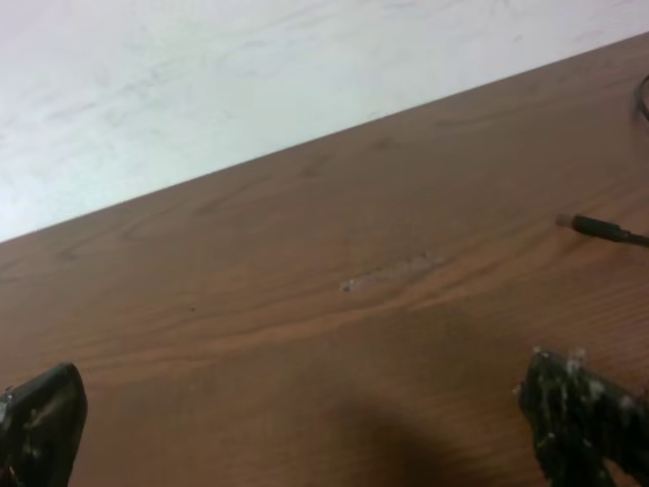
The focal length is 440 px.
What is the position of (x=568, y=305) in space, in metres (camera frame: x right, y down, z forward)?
(0.150, 0.038, 0.280)

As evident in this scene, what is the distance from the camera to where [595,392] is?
0.077 m

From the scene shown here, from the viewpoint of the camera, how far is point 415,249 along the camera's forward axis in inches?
14.16

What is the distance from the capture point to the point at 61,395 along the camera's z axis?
8.3 centimetres

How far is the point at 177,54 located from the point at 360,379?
44.0 cm

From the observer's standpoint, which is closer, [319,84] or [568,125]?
[568,125]

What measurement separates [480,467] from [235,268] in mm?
261

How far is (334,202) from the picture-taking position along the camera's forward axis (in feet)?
1.480

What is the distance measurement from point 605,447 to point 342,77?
1.747 feet

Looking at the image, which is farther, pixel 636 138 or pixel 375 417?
pixel 636 138

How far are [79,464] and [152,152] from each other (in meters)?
0.409

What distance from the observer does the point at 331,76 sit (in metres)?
0.547

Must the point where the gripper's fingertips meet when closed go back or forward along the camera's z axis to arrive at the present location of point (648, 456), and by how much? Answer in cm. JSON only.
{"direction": "back", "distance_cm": 2.8}

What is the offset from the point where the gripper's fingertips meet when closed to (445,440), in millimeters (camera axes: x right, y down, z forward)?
(70, 68, 139)

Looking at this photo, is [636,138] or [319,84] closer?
[636,138]

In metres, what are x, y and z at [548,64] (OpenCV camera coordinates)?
(0.278, -0.224, 0.565)

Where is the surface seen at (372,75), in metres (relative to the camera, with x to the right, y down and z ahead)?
(0.059, -0.210, 0.551)

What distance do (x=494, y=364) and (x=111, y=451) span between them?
0.251m

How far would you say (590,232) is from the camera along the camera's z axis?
0.319 m

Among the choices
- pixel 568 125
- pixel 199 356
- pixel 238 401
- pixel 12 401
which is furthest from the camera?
pixel 568 125

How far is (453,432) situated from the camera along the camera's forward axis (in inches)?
9.33

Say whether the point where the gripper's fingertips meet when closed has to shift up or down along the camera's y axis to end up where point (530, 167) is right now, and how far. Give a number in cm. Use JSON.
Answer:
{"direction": "up", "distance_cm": 10.3}

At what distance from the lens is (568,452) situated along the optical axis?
3.39 inches

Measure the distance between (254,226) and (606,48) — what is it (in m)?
0.478

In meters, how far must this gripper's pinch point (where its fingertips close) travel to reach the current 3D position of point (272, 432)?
0.189

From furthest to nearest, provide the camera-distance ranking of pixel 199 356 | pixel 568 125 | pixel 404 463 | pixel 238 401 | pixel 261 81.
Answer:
pixel 261 81
pixel 568 125
pixel 199 356
pixel 238 401
pixel 404 463

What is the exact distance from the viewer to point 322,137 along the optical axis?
0.587 metres
